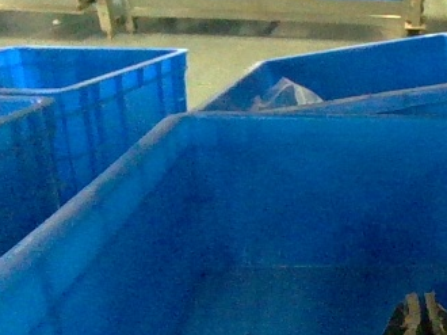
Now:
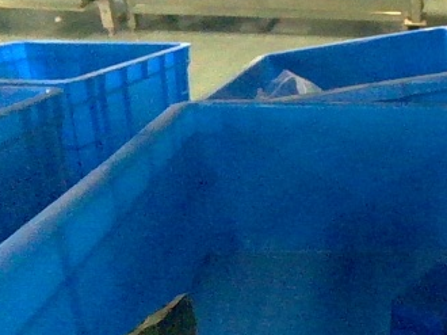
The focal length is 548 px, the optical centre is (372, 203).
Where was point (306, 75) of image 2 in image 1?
[305, 83]
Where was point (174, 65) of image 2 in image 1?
[170, 72]
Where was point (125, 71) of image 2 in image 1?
[120, 78]
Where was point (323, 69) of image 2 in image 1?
[322, 77]
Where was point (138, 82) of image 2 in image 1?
[134, 89]
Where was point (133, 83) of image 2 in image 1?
[128, 91]
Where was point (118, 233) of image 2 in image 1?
[107, 257]
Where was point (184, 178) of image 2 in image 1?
[178, 193]
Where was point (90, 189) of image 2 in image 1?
[76, 212]
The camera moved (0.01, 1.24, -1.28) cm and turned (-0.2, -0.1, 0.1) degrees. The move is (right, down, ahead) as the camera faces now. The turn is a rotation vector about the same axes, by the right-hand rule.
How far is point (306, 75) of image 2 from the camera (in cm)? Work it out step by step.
In image 1: (305, 83)
Lens distortion: small
With the camera's turn undone = (305, 83) rotated by (0.2, 0.1, -0.1) degrees = (306, 81)
Disparity in y = 81 - 75 = 6 px, too small to triangulate
Estimated depth ≈ 96.9 cm
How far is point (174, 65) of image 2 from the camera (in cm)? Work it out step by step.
In image 1: (170, 72)
Lens distortion: small
With the camera's turn undone = (170, 72) rotated by (0.2, 0.1, -0.1) degrees = (171, 70)
Disparity in y = 70 - 65 = 5 px, too small to triangulate
Estimated depth ≈ 91.8 cm
